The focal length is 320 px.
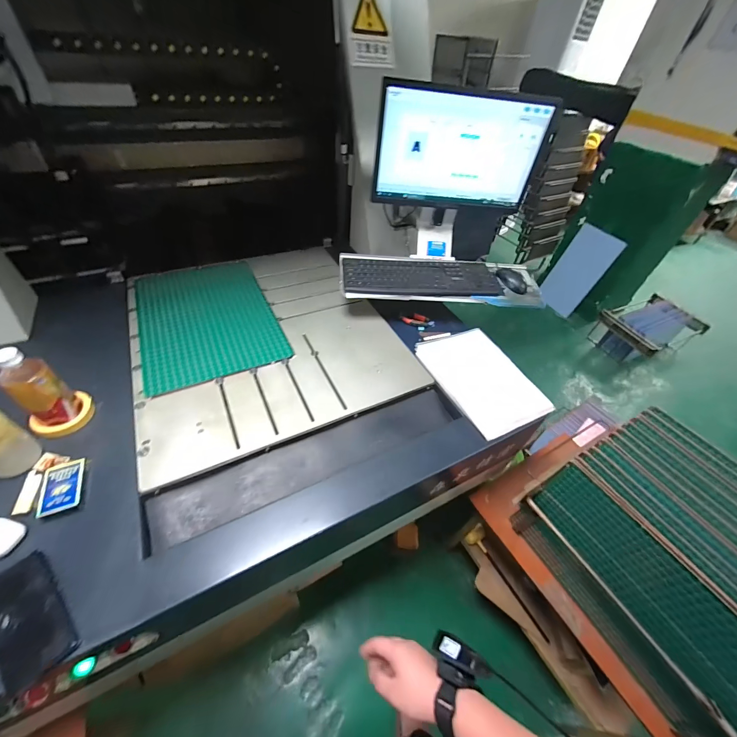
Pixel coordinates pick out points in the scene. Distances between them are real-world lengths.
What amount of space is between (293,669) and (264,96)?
195.6 centimetres

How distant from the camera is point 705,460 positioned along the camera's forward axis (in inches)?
28.54

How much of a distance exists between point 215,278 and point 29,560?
31.00 inches

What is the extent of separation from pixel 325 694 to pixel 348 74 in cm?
189.6

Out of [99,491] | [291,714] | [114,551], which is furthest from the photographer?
[291,714]

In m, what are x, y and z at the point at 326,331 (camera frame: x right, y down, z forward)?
(-0.118, -0.103, 0.911)

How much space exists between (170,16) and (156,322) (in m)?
1.531

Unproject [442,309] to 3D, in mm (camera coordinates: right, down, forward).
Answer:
(236, -189, 1040)

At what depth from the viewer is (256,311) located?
94.1cm

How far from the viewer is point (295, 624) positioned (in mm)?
1143

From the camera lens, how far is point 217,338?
85.0 cm

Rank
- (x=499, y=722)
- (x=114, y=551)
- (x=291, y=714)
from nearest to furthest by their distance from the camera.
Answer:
1. (x=499, y=722)
2. (x=114, y=551)
3. (x=291, y=714)

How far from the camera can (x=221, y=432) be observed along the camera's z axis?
2.201 feet

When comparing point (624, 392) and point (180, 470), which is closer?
point (180, 470)

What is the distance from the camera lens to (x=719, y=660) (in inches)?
22.19

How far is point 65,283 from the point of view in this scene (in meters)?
0.988

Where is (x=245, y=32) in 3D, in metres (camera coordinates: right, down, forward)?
(-0.526, -1.440, 1.393)

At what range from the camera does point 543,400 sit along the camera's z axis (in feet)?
2.646

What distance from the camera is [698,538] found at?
604 mm

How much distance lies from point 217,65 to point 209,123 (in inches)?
6.55

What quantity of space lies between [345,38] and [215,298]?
0.811 m

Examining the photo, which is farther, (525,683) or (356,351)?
(525,683)
